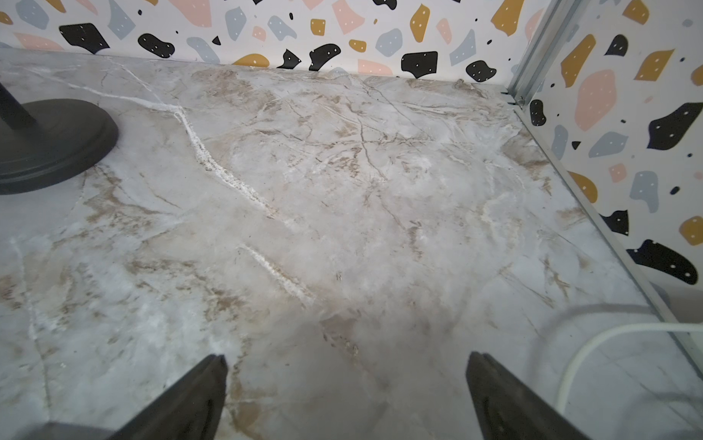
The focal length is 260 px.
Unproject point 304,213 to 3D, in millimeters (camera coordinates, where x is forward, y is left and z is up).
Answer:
(211, 38, 5)

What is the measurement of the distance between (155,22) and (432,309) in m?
0.493

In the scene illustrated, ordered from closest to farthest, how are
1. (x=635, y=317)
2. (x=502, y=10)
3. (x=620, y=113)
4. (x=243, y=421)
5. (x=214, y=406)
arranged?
(x=214, y=406) < (x=243, y=421) < (x=635, y=317) < (x=620, y=113) < (x=502, y=10)

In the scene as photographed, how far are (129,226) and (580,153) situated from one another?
48.7 centimetres

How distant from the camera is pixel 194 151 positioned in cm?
24.6

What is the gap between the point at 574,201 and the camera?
0.244 meters

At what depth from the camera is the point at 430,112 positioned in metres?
0.322

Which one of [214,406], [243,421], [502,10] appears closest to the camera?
[214,406]

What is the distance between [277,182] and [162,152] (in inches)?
4.56

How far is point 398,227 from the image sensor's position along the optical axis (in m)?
0.211

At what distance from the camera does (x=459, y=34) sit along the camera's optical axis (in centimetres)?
37.4

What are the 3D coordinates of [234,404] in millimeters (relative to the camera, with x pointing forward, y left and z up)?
(133, 61, -90)

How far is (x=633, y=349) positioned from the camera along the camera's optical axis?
6.50 inches

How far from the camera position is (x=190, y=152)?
244mm

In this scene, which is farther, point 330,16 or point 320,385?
point 330,16

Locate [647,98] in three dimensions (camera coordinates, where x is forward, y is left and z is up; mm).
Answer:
(261, -300, 115)

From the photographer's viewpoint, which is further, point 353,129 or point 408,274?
point 353,129

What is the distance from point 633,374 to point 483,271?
0.314 ft

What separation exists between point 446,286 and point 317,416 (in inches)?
4.36

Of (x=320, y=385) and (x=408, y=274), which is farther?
(x=408, y=274)

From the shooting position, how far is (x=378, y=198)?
0.228 metres

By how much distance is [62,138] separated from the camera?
0.218 m
